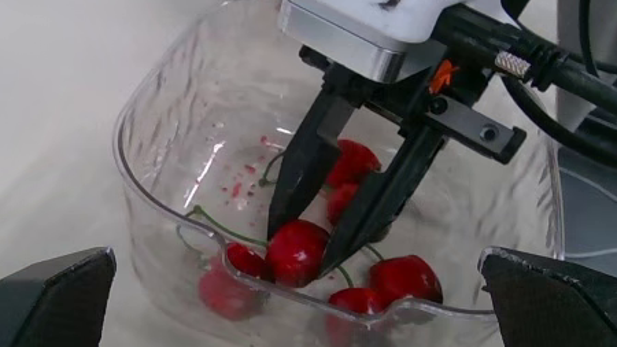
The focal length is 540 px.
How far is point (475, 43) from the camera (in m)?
0.130
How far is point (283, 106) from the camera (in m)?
0.302
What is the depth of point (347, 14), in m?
0.134
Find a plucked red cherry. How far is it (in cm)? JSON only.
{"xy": [296, 248], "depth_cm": 22.3}
